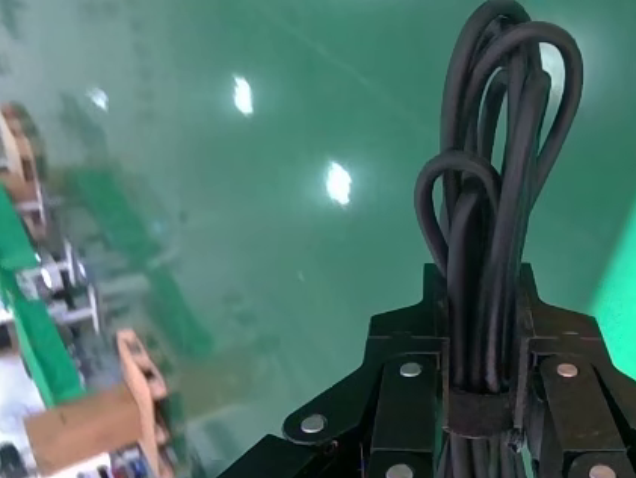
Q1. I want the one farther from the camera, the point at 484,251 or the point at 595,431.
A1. The point at 484,251 sits farther back.

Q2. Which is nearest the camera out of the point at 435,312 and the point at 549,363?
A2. The nearer one is the point at 549,363.

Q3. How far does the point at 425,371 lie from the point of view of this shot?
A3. It's roughly 12.2 centimetres from the lens.

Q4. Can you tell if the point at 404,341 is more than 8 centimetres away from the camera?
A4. Yep.

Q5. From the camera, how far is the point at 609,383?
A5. About 11.2 centimetres from the camera.

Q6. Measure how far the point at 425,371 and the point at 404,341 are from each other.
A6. Around 1.6 centimetres, point to point.

